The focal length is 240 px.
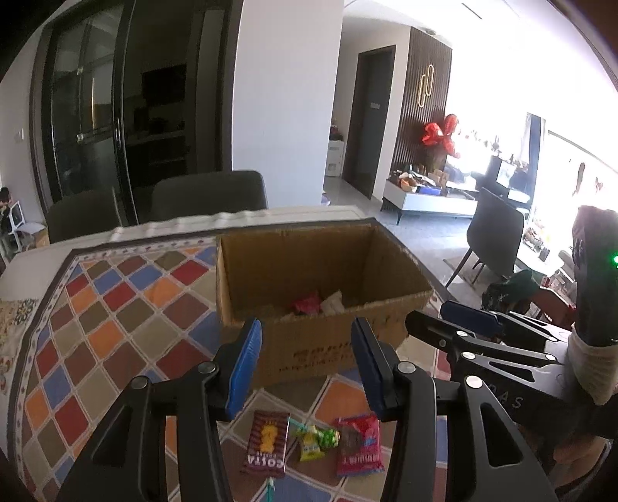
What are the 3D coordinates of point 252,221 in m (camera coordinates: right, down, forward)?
(-0.148, -0.114, 0.640)

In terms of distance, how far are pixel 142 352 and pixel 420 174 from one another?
267.8 centimetres

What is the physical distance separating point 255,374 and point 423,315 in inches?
7.65

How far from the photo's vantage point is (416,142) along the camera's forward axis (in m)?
2.22

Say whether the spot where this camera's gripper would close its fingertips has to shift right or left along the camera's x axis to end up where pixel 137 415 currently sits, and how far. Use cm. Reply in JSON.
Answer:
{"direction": "left", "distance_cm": 5.2}

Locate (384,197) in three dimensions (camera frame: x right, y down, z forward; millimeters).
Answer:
(898, -742, 2553)

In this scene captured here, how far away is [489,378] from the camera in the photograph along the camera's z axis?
71mm

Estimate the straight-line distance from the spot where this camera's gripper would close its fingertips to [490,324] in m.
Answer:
0.14

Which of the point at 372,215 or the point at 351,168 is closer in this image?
the point at 372,215

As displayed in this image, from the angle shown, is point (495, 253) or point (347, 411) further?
point (495, 253)

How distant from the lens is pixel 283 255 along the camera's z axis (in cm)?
32.8

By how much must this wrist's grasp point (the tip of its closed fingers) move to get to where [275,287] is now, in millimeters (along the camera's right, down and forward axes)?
(-46, 3, 229)

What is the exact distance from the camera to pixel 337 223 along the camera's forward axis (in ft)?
2.22

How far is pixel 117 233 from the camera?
543 mm

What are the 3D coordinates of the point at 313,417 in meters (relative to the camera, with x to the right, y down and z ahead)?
(0.009, 0.193, 0.251)

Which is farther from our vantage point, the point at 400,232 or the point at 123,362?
the point at 400,232

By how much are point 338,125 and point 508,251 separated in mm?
3241

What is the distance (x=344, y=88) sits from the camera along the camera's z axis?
114.57 inches

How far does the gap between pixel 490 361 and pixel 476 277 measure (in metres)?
2.05

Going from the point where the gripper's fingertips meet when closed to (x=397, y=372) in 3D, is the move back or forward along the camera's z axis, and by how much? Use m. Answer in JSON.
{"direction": "back", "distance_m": 0.061}

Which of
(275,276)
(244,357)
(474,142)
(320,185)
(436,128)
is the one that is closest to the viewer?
(244,357)

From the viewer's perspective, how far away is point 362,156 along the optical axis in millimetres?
3146

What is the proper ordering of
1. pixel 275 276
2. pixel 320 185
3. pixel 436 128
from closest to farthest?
1. pixel 275 276
2. pixel 320 185
3. pixel 436 128

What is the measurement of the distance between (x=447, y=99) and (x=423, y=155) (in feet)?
2.74

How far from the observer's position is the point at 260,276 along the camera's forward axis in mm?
340

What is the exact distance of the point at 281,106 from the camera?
1.13 metres

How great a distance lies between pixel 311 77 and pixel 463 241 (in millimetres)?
2327
